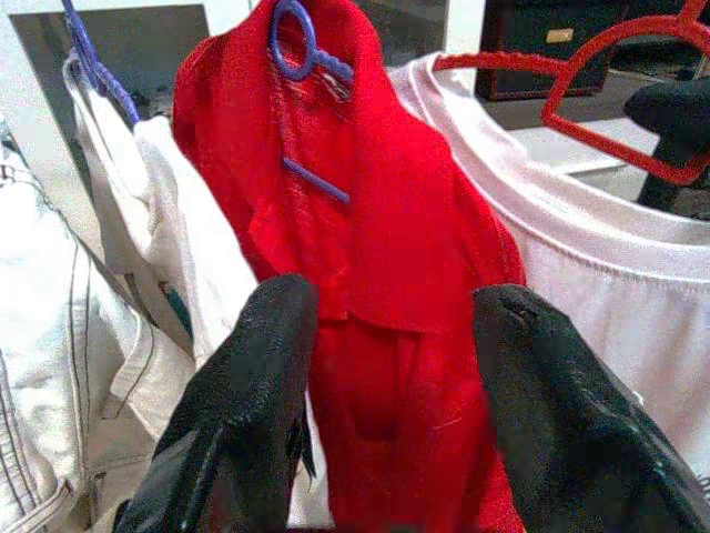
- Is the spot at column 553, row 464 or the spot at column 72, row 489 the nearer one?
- the spot at column 553, row 464
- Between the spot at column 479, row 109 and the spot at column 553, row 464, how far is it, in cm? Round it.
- ~26 cm
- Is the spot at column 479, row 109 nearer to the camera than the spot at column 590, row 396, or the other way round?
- the spot at column 590, row 396
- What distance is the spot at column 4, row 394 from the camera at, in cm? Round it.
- ~21 cm
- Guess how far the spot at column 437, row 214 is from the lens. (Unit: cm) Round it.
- ~25 cm
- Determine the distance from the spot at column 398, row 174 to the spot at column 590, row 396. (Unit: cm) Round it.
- ~20 cm
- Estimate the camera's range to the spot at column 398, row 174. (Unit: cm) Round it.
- ~24 cm
